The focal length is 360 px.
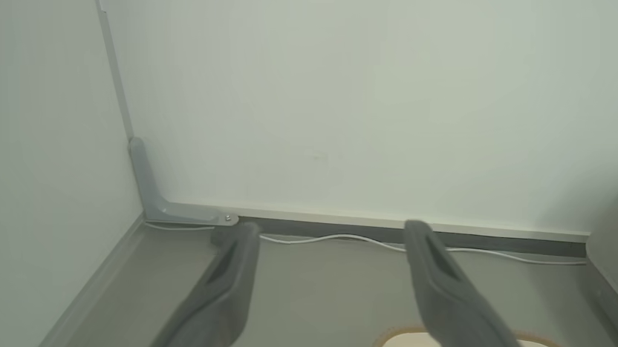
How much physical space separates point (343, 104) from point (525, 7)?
0.35 meters

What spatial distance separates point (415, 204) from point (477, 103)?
0.26 meters

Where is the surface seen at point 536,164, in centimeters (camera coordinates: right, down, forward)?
(48.8, -2.0, 73.3)

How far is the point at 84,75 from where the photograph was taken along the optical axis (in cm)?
62.8

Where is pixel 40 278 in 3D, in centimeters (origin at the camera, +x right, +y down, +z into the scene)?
(-40.4, 15.8, 55.3)

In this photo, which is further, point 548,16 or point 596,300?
point 596,300

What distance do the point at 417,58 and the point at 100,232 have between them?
66.7cm

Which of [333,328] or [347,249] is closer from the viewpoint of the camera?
[333,328]

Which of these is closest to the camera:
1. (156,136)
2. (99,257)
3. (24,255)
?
(24,255)

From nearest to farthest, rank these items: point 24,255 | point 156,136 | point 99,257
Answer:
1. point 24,255
2. point 99,257
3. point 156,136

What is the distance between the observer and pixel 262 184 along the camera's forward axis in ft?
2.75

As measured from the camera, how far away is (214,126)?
2.545 feet

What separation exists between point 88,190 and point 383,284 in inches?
23.04

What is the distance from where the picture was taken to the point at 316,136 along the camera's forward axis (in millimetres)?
762

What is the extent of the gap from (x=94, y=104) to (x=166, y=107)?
0.442 feet

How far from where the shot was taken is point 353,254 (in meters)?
0.82

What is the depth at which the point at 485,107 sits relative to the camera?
68.6 centimetres

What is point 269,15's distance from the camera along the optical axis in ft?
2.15

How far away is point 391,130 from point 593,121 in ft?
1.32

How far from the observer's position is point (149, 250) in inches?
32.65

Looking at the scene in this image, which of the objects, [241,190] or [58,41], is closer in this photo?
[58,41]

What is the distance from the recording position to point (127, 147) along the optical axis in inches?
30.09

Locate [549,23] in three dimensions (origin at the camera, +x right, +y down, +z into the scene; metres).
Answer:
(0.414, -0.261, 0.601)
